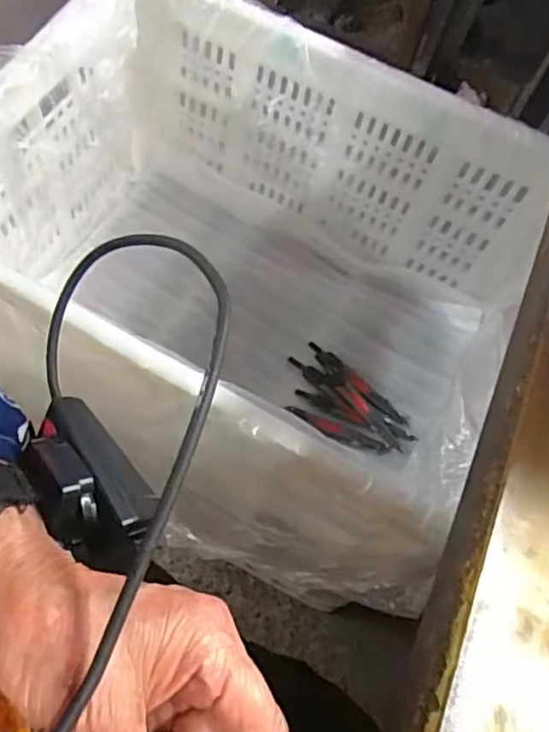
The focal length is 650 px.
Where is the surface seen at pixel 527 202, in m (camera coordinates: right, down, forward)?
(0.220, -0.143, 0.592)

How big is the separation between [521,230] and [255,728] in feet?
1.715

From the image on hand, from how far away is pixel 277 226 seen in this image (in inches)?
30.30

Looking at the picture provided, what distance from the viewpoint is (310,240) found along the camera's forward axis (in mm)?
763

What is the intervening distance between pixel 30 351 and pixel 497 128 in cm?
42.9

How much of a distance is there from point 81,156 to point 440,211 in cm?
35.9

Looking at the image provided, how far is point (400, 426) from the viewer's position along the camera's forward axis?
0.675 m

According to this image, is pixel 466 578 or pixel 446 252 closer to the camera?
pixel 466 578

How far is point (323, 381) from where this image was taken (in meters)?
0.686

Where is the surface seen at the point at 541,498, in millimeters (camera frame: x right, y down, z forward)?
(112, 56, 288)

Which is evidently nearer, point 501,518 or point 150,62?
point 501,518

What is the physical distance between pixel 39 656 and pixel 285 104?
54.4 cm

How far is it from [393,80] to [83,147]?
300 mm

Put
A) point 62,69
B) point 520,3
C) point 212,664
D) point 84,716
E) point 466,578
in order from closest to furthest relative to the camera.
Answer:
point 84,716 < point 212,664 < point 466,578 < point 62,69 < point 520,3

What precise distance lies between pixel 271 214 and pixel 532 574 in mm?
561

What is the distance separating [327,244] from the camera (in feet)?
2.469

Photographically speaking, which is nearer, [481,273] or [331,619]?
[481,273]

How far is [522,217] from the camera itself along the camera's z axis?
23.95 inches

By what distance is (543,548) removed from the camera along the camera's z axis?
0.278 meters

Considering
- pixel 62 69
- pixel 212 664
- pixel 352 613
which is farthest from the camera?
pixel 352 613

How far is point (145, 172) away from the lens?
2.491 feet

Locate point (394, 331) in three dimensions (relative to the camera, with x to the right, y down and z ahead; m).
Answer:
(0.128, -0.037, 0.720)

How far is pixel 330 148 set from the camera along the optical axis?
634 millimetres
